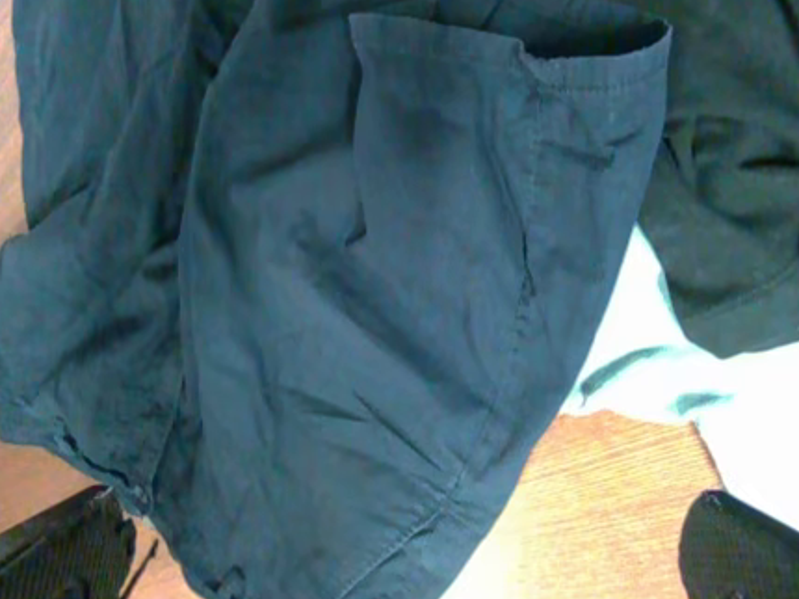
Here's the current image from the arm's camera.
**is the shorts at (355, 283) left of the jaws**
Yes.

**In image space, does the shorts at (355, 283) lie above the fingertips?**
Yes.

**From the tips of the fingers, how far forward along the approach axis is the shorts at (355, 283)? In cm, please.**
About 23.1cm.

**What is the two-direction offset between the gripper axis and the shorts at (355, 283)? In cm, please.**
2.9cm left, then 5.9cm down.

